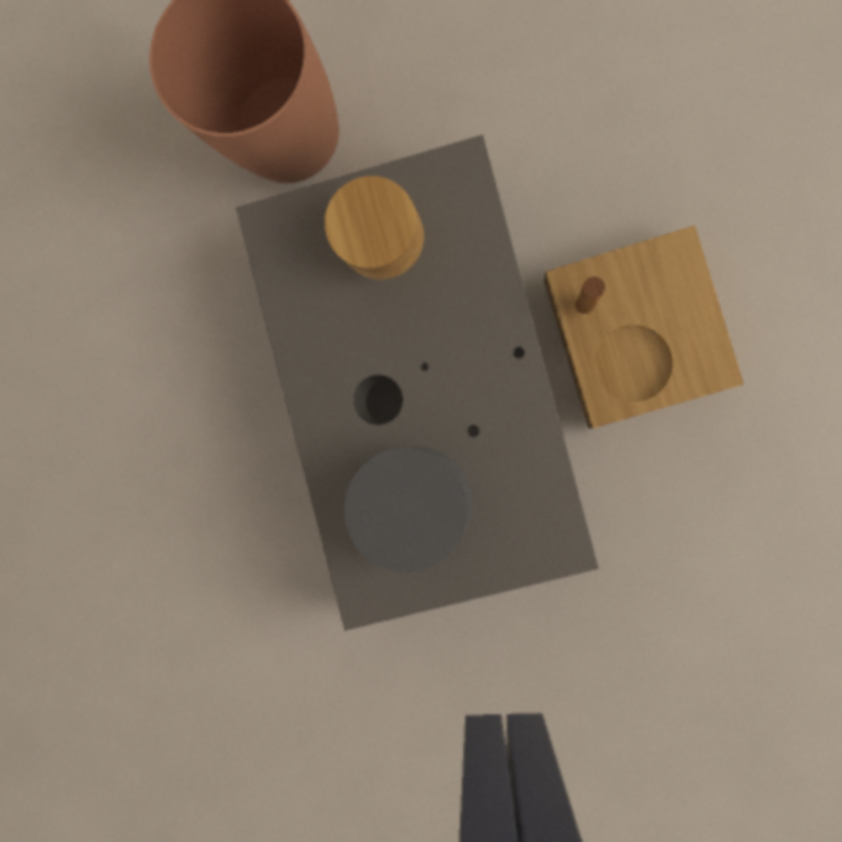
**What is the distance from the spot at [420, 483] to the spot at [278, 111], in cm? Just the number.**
22.9

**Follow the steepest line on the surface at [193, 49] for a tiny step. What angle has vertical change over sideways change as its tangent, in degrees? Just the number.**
88

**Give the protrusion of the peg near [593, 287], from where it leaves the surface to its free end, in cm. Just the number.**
5.2

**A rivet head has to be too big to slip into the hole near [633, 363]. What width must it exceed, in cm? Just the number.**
3.7

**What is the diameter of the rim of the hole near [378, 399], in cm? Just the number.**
2.3

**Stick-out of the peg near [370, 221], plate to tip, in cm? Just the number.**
2.9

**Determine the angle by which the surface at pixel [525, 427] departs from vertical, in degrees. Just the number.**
90

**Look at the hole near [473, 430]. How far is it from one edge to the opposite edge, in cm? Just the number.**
0.6

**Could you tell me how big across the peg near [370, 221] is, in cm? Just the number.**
3.9

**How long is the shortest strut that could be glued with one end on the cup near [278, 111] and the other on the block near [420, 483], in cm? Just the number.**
1.7

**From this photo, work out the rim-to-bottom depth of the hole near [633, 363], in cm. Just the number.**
0.6

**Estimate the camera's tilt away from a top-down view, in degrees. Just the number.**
7

